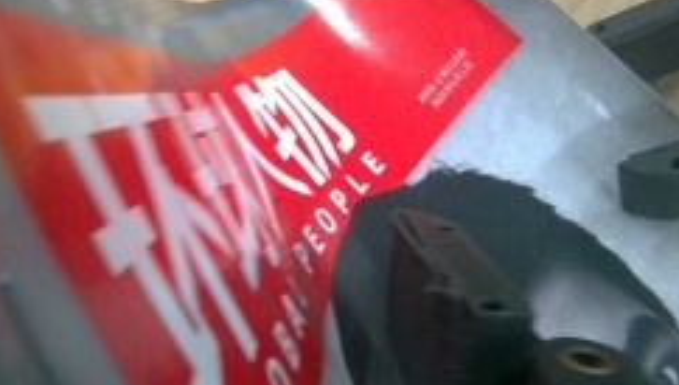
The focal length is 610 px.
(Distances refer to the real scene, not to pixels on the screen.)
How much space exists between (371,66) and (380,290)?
6.5 cm

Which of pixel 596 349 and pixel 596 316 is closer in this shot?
pixel 596 349

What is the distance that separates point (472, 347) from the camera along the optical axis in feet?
0.234

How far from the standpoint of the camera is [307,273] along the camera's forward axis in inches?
5.14

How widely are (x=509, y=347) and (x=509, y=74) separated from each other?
0.120 metres

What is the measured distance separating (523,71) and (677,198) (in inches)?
1.98

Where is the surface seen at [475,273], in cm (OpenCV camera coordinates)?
(1.7, 1.0, 8.0)

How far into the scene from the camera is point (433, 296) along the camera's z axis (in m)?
0.081

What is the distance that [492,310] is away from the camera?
7.2cm

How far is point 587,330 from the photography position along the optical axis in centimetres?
14.3

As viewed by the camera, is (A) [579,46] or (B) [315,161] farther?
(A) [579,46]

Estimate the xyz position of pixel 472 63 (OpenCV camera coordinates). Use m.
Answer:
(0.036, -0.035, 0.176)

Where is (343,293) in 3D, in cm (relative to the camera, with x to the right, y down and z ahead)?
(0.0, 2.2, 13.1)

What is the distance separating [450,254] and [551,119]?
10.5 cm

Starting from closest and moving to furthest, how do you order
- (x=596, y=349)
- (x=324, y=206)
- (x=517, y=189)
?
1. (x=596, y=349)
2. (x=324, y=206)
3. (x=517, y=189)

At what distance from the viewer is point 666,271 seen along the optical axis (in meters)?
0.172

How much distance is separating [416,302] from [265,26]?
0.332 ft

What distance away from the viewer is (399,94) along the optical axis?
0.552 ft

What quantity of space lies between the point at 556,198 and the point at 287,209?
2.94 inches

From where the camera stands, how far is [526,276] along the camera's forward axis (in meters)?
0.146

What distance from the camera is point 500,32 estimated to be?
178 mm

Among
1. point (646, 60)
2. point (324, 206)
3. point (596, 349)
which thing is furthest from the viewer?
point (646, 60)

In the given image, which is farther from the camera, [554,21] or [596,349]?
[554,21]
